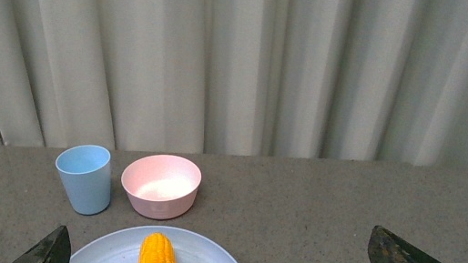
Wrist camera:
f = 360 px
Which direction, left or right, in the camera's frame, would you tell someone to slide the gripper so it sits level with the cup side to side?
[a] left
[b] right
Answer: [a]
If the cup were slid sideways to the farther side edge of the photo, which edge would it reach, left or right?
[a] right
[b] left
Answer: [a]
